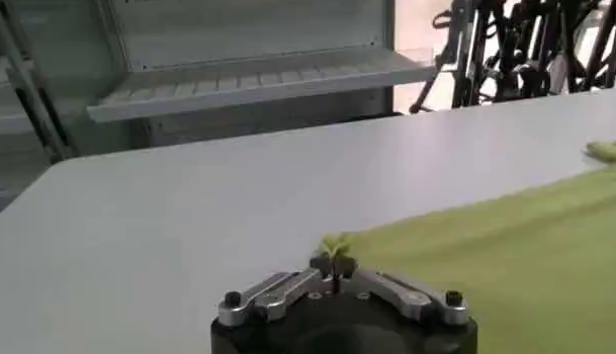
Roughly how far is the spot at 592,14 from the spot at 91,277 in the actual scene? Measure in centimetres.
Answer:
178.7 cm
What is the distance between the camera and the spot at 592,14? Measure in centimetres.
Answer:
128.8 cm
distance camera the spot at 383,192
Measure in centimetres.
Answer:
29.5 cm
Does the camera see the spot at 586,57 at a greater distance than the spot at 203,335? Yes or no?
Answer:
yes
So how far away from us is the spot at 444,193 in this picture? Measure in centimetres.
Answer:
28.7 cm
